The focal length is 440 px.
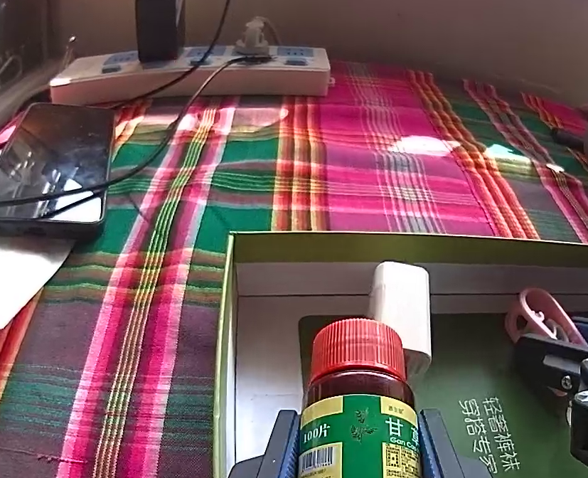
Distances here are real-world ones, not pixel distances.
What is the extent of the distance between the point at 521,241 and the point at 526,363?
54 millimetres

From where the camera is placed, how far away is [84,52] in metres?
0.499

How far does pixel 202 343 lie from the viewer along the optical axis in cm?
16.9

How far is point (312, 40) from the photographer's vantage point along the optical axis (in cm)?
48.1

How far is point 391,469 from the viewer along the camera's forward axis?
0.277 feet

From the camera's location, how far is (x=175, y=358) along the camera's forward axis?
0.163 metres

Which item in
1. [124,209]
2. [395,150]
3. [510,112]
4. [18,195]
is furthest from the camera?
[510,112]

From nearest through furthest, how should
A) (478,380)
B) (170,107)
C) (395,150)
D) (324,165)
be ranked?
(478,380) < (324,165) < (395,150) < (170,107)

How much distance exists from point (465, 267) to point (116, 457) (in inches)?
6.28

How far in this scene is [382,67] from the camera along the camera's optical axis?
0.455 m

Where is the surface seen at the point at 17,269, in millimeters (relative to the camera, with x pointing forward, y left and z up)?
(177, 131, -8)

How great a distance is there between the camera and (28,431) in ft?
0.439

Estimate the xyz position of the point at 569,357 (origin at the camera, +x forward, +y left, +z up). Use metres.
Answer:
(0.132, -0.099, -0.040)

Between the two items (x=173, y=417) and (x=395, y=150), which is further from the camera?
(x=395, y=150)

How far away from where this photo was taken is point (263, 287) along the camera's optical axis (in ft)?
0.602

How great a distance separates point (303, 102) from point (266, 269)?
8.70 inches

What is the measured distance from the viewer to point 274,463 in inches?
3.47

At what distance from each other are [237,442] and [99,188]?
0.538 ft

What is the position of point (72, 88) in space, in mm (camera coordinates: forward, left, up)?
(344, 200, 141)

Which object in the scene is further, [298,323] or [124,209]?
[124,209]

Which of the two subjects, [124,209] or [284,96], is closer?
[124,209]

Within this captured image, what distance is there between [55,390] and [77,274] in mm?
63

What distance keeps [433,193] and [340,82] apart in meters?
0.191
